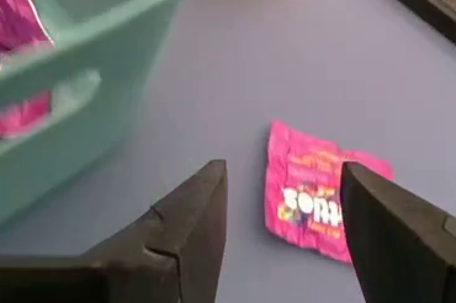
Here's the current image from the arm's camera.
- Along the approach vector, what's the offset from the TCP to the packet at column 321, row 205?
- 3.6 inches
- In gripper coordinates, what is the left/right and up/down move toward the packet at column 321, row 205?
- right by 1.1 inches / down by 2.8 inches
